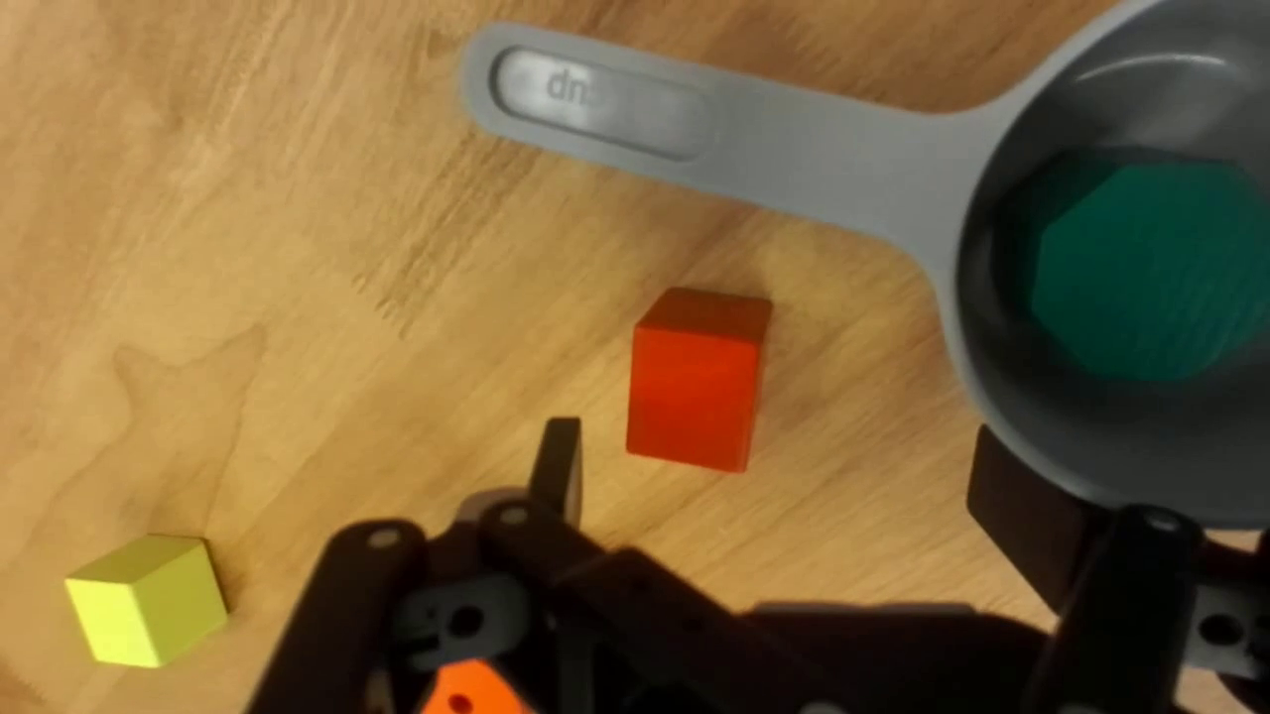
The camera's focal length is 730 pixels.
Prompt: Suppose this photo were printed on window glass so it reads correctly from indoors. Seen from outdoors, is the yellow block located at column 147, row 601 to the left or right of the orange-red block located at column 702, row 328?
A. right
B. left
Response: A

Prompt: With fake shallow focus locked on the nearest part of the scene, which of the yellow block located at column 147, row 601 or the green block located at column 1131, row 239 would look softer?
A. the green block
B. the yellow block
Response: B

Prompt: In pixel coordinates where y counts downward from the top row, which of the green block located at column 1131, row 239 or the yellow block located at column 147, row 601 has the smaller y value?
A. the green block
B. the yellow block
Response: A

Prompt: Suppose the yellow block located at column 147, row 601 is dragged straight away from the green block located at column 1131, row 239. Which way does it move in the camera's view, right or left?
A. right
B. left
Response: B

Prompt: From the camera's own point of view, is the green block located at column 1131, row 239 toward its right or left?
A. left
B. right
Response: B

Prompt: Using screen coordinates where y increases downward, is the dy needed to move a cursor from the yellow block located at column 147, row 601 to the orange-red block located at column 702, row 328 positive or negative?
A. positive
B. negative
Response: B

